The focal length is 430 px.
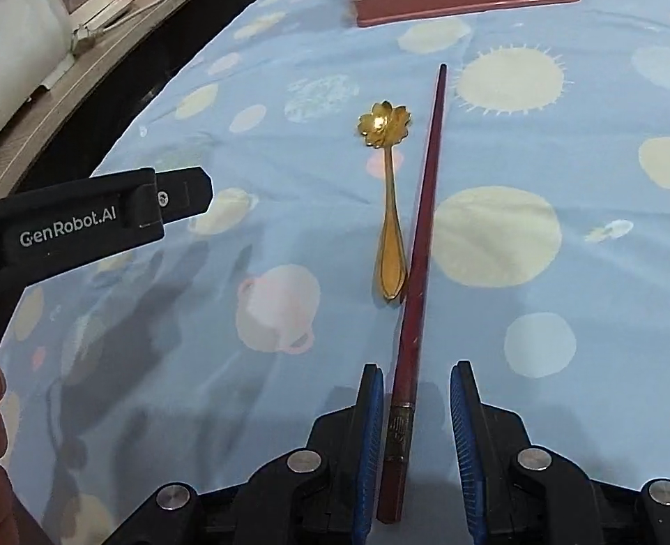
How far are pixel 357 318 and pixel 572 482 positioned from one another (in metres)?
0.109

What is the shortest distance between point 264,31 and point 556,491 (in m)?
0.449

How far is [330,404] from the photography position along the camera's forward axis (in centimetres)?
15.0

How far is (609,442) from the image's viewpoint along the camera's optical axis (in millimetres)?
104

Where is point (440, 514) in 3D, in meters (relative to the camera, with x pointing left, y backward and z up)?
(-0.030, -0.115, -0.074)

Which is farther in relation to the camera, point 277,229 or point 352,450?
point 277,229

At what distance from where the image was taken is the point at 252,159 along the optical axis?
0.253 meters

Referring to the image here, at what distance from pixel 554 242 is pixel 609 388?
0.199ft

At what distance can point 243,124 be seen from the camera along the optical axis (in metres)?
0.284

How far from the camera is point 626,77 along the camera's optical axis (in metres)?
0.177

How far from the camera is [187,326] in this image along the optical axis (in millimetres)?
200

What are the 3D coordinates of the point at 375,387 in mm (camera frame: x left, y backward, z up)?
(-10, -106, -29)

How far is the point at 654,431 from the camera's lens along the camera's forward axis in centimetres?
9.9

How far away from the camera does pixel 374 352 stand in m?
0.155

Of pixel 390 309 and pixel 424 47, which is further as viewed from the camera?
pixel 424 47

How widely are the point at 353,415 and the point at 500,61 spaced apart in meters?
0.221

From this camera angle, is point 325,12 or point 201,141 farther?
point 325,12

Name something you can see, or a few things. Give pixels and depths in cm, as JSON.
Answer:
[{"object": "gold spoon", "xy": [389, 215], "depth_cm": 18.6}, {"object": "dark red chopstick", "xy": [421, 250], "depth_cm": 16.9}]
